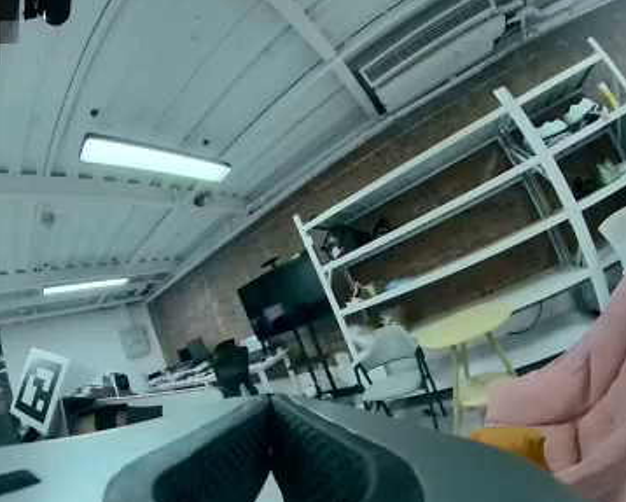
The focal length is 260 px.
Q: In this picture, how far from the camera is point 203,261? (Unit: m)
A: 4.16 m.
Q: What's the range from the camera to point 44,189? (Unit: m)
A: 1.45 m.
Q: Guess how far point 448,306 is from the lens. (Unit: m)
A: 2.45 m.
